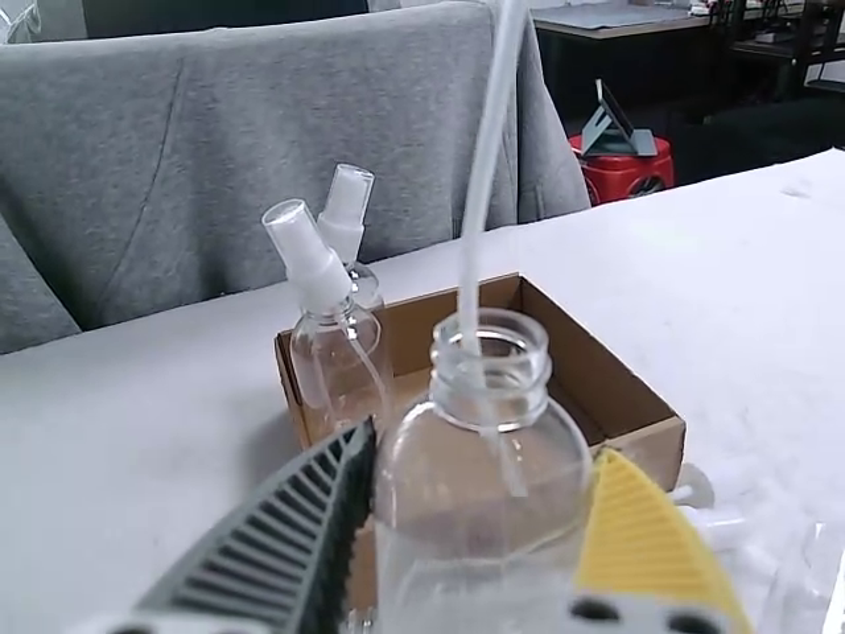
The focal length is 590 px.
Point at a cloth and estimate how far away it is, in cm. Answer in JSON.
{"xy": [148, 152], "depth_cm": 40.3}
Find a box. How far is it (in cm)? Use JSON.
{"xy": [614, 408], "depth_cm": 29.9}
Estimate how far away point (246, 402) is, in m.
0.361
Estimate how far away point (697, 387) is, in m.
0.341
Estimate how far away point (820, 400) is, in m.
0.322
